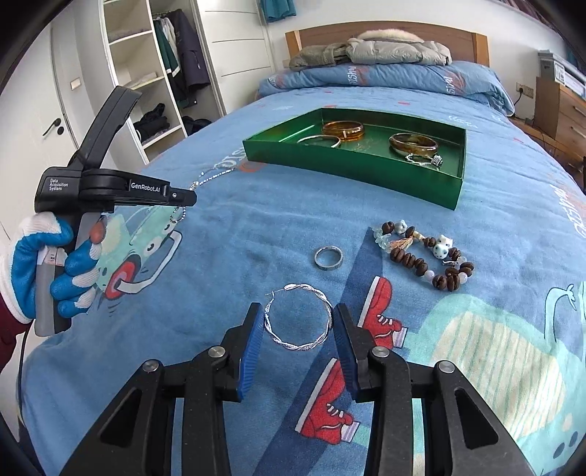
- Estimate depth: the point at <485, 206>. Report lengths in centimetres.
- It's about 17.2 centimetres away.
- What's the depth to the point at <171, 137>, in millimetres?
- Around 1223 millimetres.
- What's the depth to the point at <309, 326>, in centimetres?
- About 13.5 centimetres.
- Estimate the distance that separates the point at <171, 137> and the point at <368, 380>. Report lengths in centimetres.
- It comes to 166.9 centimetres.
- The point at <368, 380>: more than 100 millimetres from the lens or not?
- No
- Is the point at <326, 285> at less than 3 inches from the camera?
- No
